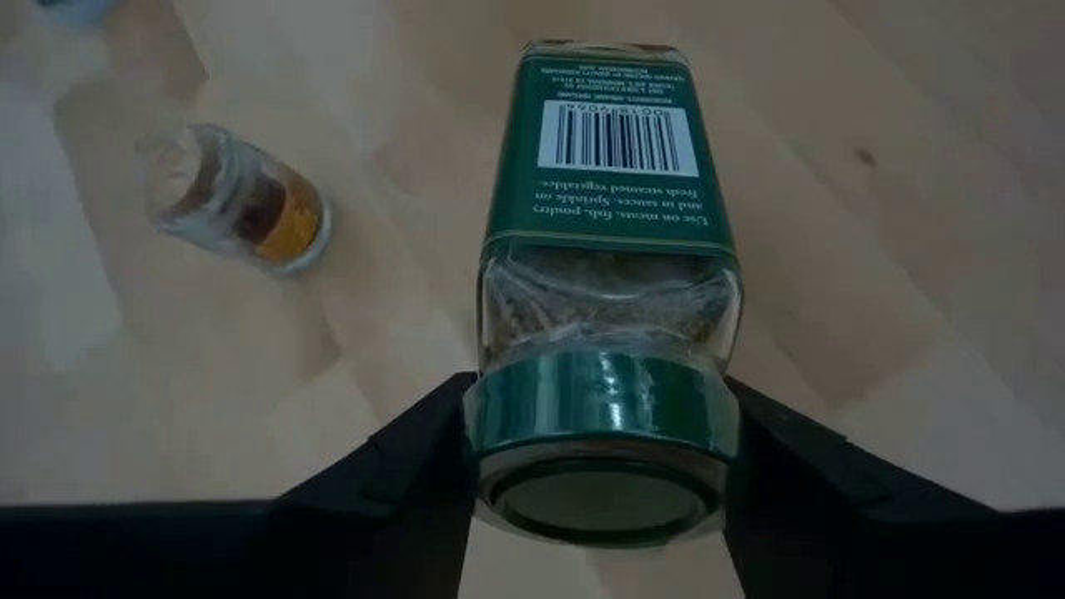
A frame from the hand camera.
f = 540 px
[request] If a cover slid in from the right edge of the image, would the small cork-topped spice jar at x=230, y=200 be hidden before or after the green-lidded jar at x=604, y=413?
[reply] after
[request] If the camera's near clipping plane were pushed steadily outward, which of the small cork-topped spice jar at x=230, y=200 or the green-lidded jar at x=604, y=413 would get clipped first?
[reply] the green-lidded jar
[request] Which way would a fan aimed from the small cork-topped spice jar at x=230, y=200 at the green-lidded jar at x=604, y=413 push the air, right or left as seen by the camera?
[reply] right
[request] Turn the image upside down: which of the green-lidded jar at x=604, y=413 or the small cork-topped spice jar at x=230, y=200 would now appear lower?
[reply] the small cork-topped spice jar
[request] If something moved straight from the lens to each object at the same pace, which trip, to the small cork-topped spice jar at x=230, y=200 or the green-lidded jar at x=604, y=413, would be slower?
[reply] the small cork-topped spice jar
